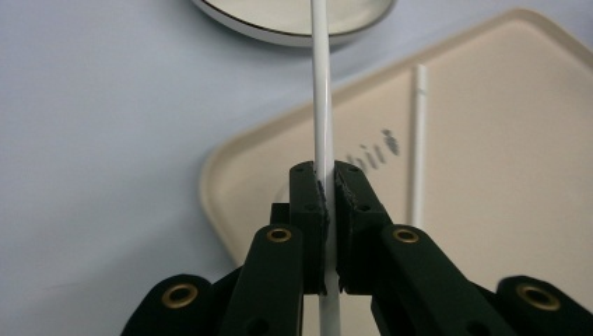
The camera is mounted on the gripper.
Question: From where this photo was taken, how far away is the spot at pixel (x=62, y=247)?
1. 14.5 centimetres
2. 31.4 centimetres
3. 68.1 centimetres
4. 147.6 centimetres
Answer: 1.

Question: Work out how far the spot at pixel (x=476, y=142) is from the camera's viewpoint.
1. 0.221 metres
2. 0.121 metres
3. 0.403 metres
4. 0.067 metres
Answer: 1.

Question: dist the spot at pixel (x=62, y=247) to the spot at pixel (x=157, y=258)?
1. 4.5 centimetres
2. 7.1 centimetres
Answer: 1.

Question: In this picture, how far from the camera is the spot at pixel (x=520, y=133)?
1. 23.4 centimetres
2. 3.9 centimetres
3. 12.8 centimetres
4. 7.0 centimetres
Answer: 1.

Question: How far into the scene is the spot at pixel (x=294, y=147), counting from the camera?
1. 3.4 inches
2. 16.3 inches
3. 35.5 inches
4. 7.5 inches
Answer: 4.

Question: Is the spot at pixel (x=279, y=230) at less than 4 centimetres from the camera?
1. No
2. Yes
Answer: 1.

